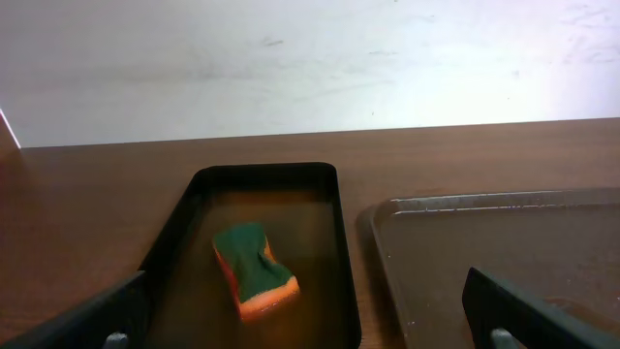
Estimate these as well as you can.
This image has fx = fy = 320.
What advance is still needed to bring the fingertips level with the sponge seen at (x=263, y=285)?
Ignoring sideways offset, the sponge seen at (x=263, y=285) is ahead of the fingertips along the approach axis by 12.9 cm.
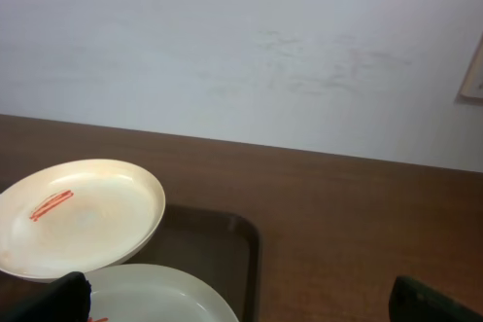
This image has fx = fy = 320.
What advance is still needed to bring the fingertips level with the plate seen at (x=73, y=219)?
Ignoring sideways offset, the plate seen at (x=73, y=219) is ahead of the fingertips along the approach axis by 23.2 cm.
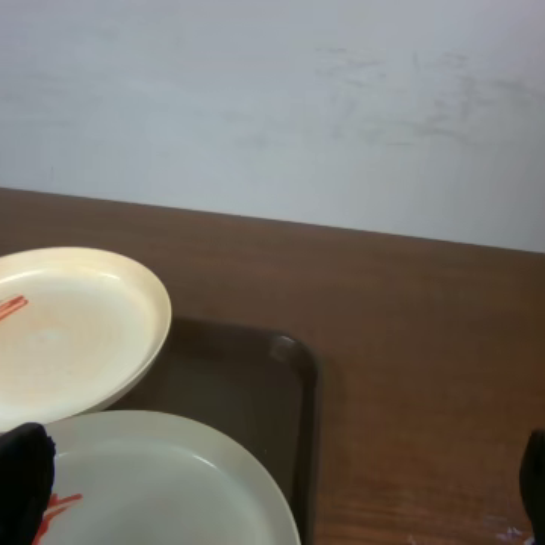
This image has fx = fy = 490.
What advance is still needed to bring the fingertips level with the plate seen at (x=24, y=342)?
Ignoring sideways offset, the plate seen at (x=24, y=342) is ahead of the fingertips along the approach axis by 23.0 cm.
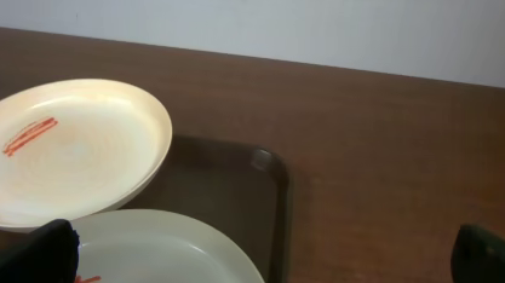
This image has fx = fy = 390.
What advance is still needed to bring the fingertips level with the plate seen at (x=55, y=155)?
Ignoring sideways offset, the plate seen at (x=55, y=155) is ahead of the fingertips along the approach axis by 23.0 cm.
